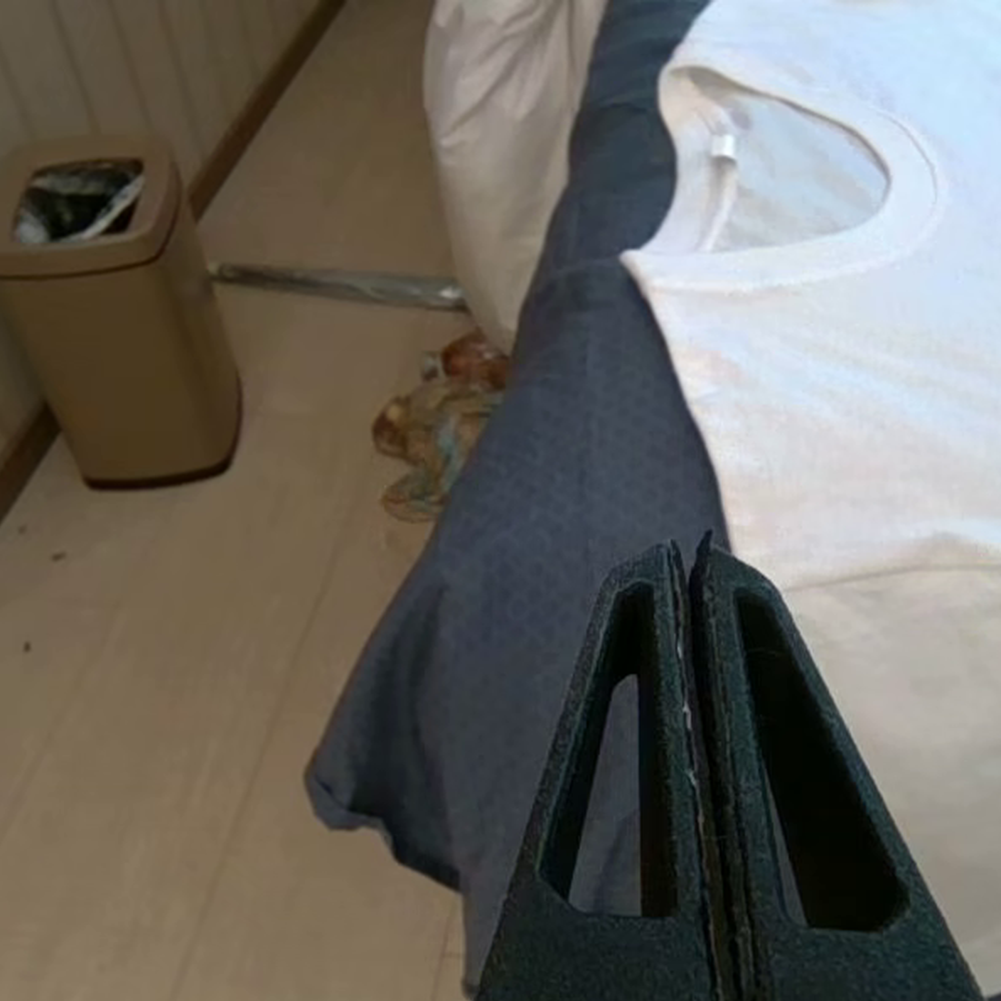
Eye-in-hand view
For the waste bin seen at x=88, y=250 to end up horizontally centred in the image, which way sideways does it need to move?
right

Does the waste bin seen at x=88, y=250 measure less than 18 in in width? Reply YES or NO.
YES

